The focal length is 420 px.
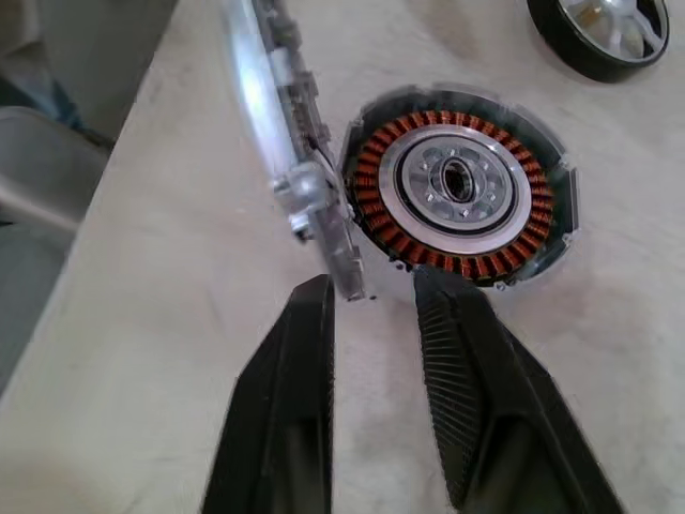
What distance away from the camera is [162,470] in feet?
0.449

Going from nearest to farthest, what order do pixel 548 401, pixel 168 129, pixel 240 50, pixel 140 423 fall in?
pixel 548 401 → pixel 240 50 → pixel 140 423 → pixel 168 129

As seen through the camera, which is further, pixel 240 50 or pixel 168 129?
pixel 168 129

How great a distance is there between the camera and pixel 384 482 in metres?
0.139

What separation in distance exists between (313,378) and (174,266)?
0.386 ft

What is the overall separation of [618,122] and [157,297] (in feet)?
0.752

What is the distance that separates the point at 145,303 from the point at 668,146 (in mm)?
249

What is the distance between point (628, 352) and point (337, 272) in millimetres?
136

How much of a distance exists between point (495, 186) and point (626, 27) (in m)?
0.153

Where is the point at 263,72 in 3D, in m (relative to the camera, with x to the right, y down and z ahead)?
(-0.015, -0.038, 0.087)

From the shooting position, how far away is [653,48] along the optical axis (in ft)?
0.725

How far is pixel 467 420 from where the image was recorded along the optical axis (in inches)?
2.55

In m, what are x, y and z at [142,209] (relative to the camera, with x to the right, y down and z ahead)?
(-0.080, -0.020, 0.174)

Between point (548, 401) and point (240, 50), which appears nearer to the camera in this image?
point (548, 401)

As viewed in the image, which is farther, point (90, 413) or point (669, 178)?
point (669, 178)

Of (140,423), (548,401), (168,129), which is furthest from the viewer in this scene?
(168,129)

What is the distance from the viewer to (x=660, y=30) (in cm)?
22.7

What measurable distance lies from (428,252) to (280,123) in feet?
0.251

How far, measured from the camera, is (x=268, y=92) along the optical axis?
3.44 inches

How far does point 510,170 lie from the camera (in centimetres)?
16.0

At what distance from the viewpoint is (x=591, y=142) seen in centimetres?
20.1

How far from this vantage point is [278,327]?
76 mm

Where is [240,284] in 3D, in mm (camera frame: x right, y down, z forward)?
(-38, 11, 164)
